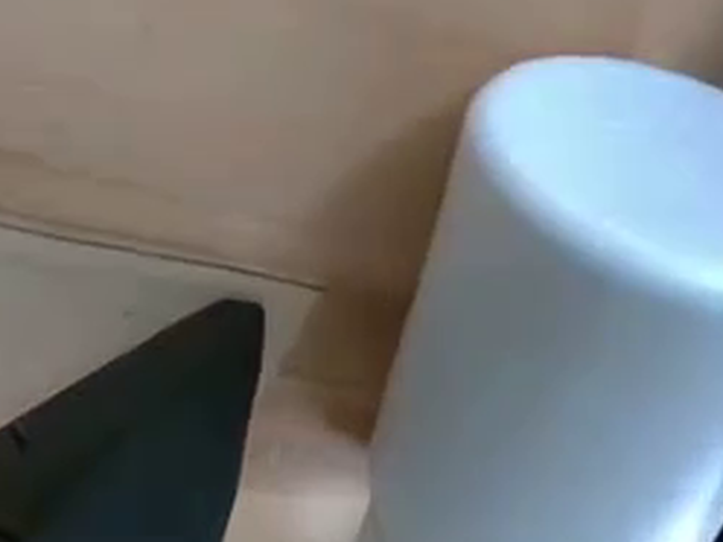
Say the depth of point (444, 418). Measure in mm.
94 millimeters.

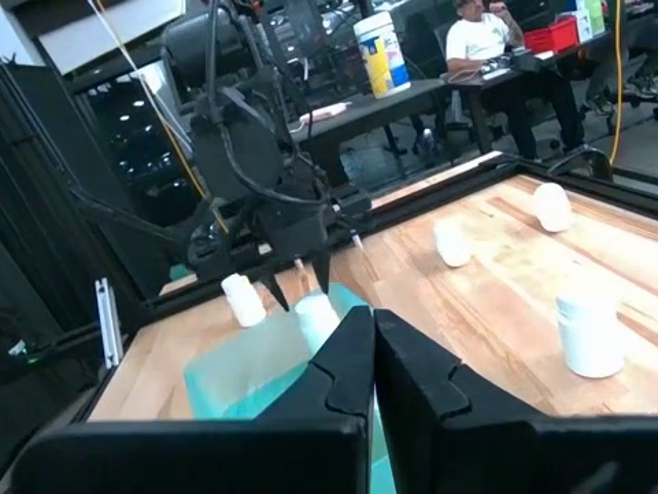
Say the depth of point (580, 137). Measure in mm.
3055 millimeters.

